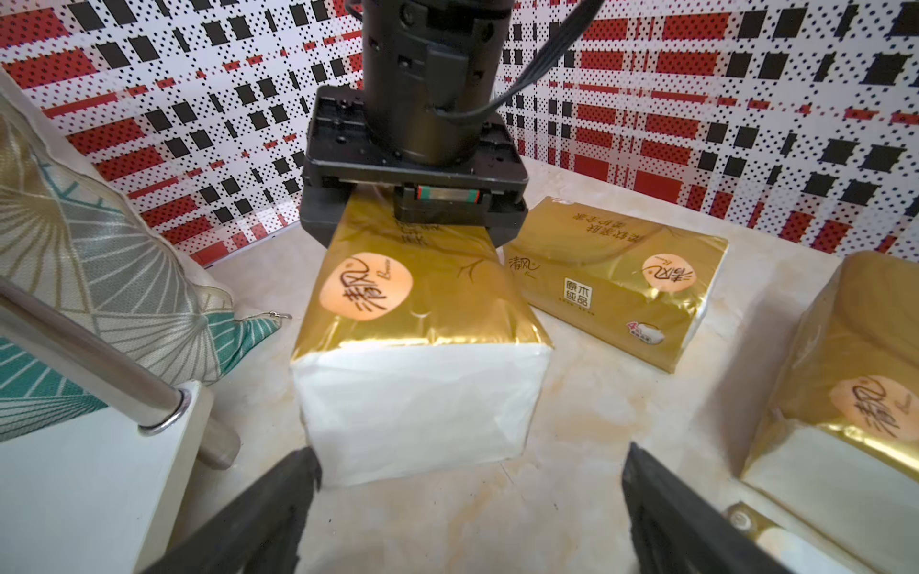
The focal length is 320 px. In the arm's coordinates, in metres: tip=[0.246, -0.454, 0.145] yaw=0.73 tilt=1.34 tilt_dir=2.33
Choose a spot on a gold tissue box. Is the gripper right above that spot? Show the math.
Gold tissue box: at (620, 273)
Going straight down, the gripper lands: below the picture
Gap right in the picture: about 0.107 m
Gap up in the picture: about 0.145 m
Picture right, in the arm's axes = (cos(yaw), sin(yaw)) = (cos(0.73), sin(0.73)) = (0.745, 0.667)
Picture up, in the arm's axes = (-sin(yaw), cos(yaw)) = (-0.667, 0.745)
Move = gap right * picture right + gap up * picture up = 0.107 * (0.745, 0.667) + 0.145 * (-0.667, 0.745) = (-0.017, 0.179) m
Target = tip + move = (0.246, -0.454) + (-0.017, 0.179) = (0.229, -0.275) m
Distance to move = sqrt((-0.017)^2 + 0.179^2) = 0.180 m
Lined up (within 0.02 m)? 0.180 >= 0.02, so no
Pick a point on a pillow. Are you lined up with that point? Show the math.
Pillow: at (81, 254)
Going straight down, the gripper lands: below the picture
Gap right in the picture: about -0.237 m
Gap up in the picture: about 0.125 m
Picture right, in the arm's axes = (cos(yaw), sin(yaw)) = (cos(0.73), sin(0.73)) = (0.745, 0.667)
Picture up, in the arm's axes = (-sin(yaw), cos(yaw)) = (-0.667, 0.745)
Move = gap right * picture right + gap up * picture up = -0.237 * (0.745, 0.667) + 0.125 * (-0.667, 0.745) = (-0.260, -0.065) m
Target = tip + move = (0.246, -0.454) + (-0.260, -0.065) = (-0.014, -0.519) m
Distance to move = sqrt((-0.260)^2 + (-0.065)^2) = 0.268 m
Lined up (within 0.02 m)? 0.268 >= 0.02, so no
